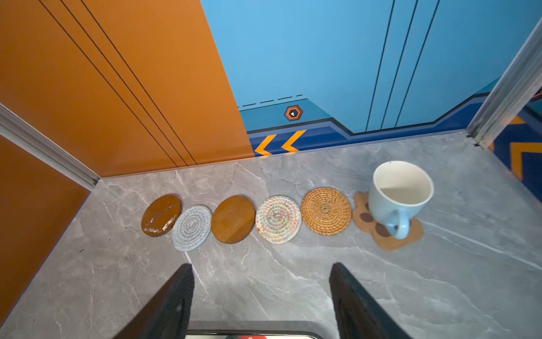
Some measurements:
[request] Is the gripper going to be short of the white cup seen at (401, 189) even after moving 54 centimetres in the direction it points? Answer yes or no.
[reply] No.
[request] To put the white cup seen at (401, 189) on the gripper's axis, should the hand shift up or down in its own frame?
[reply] In gripper coordinates, pointing straight at the white cup seen at (401, 189) requires the gripper to move down.
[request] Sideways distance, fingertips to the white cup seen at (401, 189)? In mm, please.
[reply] The arm's lateral step to align the jaws with the white cup seen at (401, 189) is 265 millimetres to the right.
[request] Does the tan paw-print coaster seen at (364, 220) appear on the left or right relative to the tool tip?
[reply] Measured against the claw, the tan paw-print coaster seen at (364, 220) lies right.
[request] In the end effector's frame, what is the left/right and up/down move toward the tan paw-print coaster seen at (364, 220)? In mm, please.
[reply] To line the gripper up with the tan paw-print coaster seen at (364, 220) in its own frame, it should move 207 millimetres to the right and 184 millimetres down.
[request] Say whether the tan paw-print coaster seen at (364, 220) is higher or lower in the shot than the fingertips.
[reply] The tan paw-print coaster seen at (364, 220) is higher in the shot.
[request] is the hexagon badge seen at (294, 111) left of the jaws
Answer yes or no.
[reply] No.
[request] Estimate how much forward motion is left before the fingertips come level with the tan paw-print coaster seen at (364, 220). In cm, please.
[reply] The fingertips would draw even with the tan paw-print coaster seen at (364, 220) after a forward move of 23.4 centimetres.
